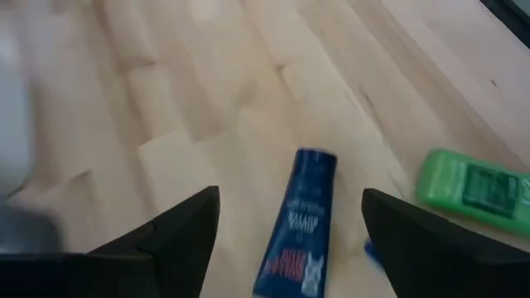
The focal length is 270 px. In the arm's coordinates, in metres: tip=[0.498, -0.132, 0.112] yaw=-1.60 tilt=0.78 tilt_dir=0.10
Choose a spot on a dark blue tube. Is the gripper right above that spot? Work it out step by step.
Dark blue tube: pixel (300, 223)
Where the gripper would land: (296, 225)
Offset right in the picture ~ 0.002 m
Offset up in the picture ~ 0.001 m
Picture right, in the arm's axes = (cos(yaw), sin(yaw)) = (cos(-1.60), sin(-1.60)) = (-0.029, -1.000)
Picture up, in the arm's axes = (-sin(yaw), cos(yaw)) = (1.000, -0.029)
Move = offset right * picture right + offset up * picture up = 0.002 * (-0.029, -1.000) + 0.001 * (1.000, -0.029) = (0.001, -0.002) m
Target = tip + move = (0.498, -0.132) + (0.001, -0.002) = (0.499, -0.134) m
Length of the move = sqrt(0.001**2 + (-0.002)**2) = 0.002 m
Lined up (within 0.02 m)? 0.002 < 0.02, so yes
